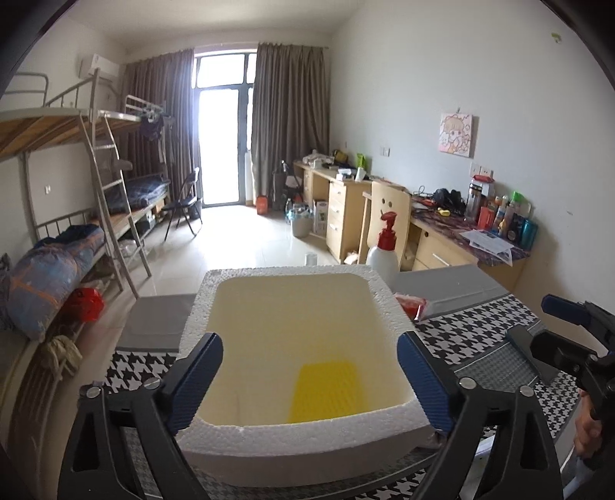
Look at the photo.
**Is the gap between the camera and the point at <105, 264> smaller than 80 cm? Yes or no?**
no

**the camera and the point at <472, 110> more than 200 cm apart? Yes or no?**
no

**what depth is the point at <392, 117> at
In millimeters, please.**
Maybe 1782 mm.

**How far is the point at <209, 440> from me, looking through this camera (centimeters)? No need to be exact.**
Its depth is about 9 cm.

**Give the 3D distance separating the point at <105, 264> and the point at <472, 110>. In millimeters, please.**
approx 3052 mm

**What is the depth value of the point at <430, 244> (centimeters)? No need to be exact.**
It's 95 cm away.

